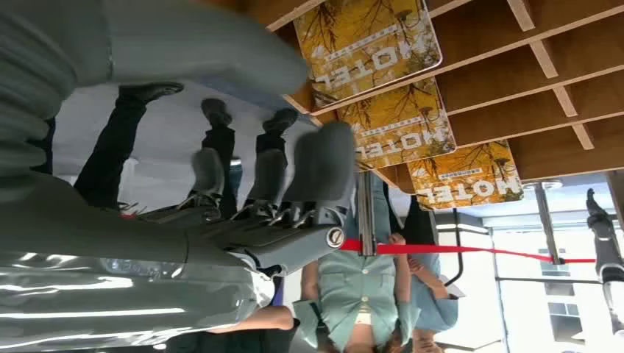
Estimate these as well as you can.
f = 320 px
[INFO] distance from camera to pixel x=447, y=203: 21 cm
